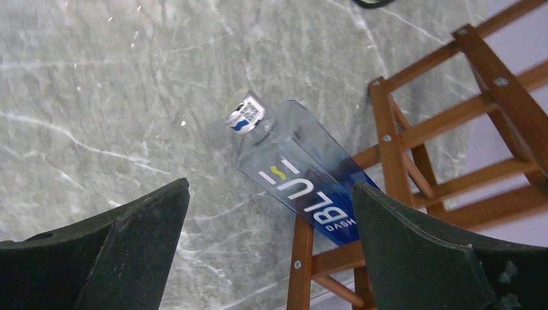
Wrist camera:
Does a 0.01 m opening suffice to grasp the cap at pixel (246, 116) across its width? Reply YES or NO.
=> NO
